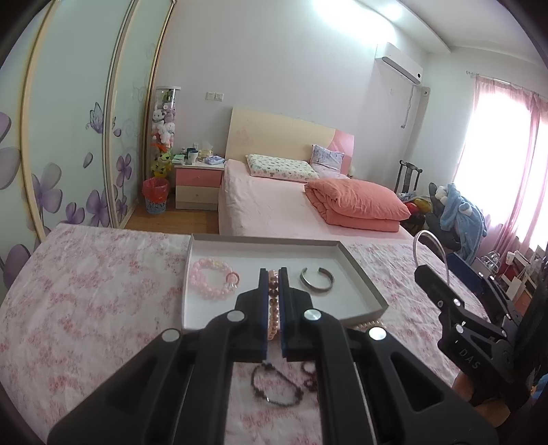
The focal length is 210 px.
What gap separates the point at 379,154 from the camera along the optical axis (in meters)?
2.59

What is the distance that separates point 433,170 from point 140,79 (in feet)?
11.69

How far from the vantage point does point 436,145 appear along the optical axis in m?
2.15

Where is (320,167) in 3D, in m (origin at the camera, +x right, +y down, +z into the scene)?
(0.513, -0.601, 2.190)

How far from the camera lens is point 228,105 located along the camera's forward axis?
186.6 cm

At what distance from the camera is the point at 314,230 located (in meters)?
1.22

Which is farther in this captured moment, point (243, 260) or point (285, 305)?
point (243, 260)

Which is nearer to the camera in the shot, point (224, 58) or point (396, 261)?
point (396, 261)

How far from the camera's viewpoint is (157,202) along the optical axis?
171.0 centimetres

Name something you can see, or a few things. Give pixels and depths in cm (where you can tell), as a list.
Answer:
- floral-covered counter (86, 291)
- pink bead bracelet (214, 282)
- silver cuff (317, 281): 38.2 cm

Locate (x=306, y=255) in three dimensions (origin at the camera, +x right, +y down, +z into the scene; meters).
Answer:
(0.072, 0.069, 0.448)

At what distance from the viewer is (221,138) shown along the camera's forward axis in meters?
2.02

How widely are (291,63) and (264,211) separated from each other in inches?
67.36

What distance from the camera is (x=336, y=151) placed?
2.30 m

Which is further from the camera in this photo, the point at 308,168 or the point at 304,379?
the point at 308,168

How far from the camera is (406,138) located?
2.56 meters

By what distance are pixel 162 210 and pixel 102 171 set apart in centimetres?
78.1

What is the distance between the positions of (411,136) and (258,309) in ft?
11.61
